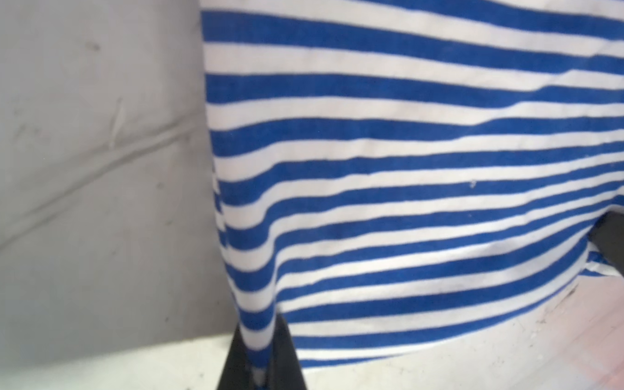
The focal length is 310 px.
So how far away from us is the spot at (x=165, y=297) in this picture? Around 3.3 inches
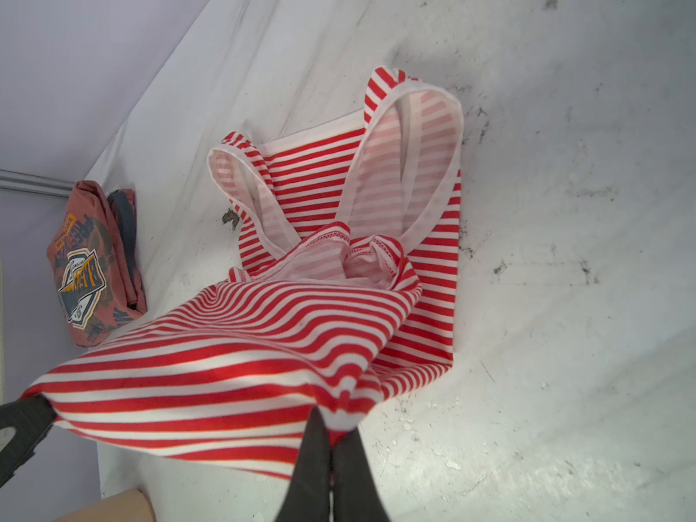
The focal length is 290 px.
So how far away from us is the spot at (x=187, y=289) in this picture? Around 15.2 inches
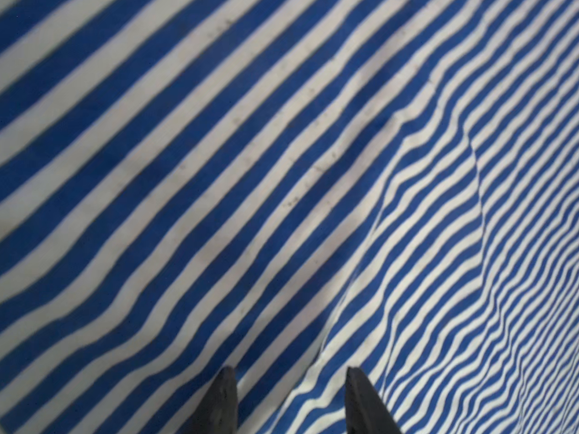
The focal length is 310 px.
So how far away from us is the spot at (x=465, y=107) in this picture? Around 4.9 inches
